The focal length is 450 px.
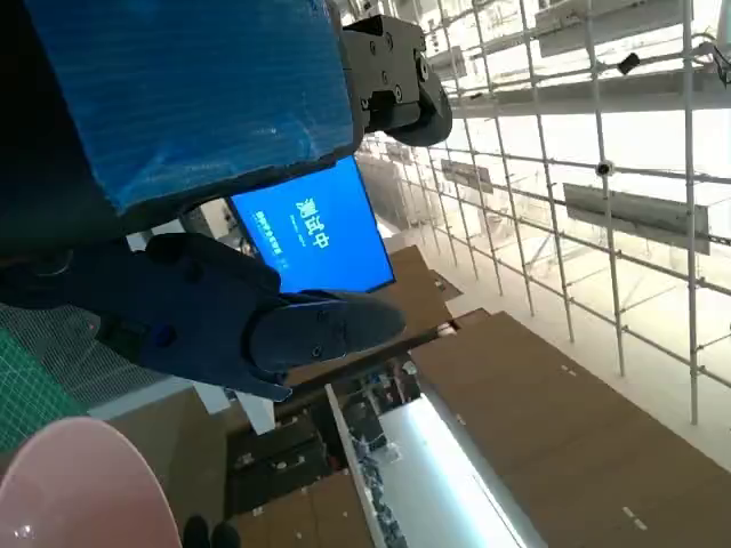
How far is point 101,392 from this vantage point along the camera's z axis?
1.233m

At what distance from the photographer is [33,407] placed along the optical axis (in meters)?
0.386
